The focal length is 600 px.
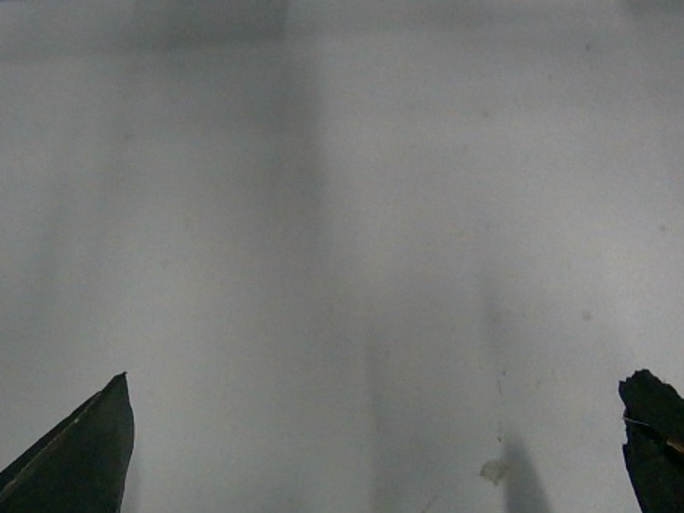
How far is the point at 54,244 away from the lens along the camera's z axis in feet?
0.559

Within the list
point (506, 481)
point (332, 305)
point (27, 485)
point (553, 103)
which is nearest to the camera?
point (27, 485)

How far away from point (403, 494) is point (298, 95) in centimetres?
12.0

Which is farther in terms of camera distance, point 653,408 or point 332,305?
point 332,305

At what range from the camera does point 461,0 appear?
20.1 centimetres

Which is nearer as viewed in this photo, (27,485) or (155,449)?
(27,485)

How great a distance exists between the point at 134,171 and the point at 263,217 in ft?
0.149

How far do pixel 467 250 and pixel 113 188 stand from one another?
10.4 cm

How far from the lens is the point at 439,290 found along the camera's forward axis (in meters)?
0.152

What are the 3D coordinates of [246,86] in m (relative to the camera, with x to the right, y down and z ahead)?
(-0.031, -0.054, 0.192)

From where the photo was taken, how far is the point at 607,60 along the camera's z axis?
0.602 ft

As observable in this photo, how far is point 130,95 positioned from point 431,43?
3.88 inches

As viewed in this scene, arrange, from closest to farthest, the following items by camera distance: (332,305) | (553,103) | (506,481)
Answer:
(506,481), (332,305), (553,103)

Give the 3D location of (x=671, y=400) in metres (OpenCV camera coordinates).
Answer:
(0.047, 0.021, 0.088)

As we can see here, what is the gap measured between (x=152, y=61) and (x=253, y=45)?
0.114 feet

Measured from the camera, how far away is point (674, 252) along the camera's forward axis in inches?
5.97

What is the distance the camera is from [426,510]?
0.419 ft

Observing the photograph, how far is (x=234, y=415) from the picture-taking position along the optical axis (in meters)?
0.141

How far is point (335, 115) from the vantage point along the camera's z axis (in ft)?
0.600

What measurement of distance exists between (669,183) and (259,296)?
0.111 metres

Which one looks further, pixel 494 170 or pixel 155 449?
pixel 494 170

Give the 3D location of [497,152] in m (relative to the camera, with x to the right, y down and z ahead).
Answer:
(0.043, -0.029, 0.171)

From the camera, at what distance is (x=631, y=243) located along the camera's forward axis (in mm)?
154
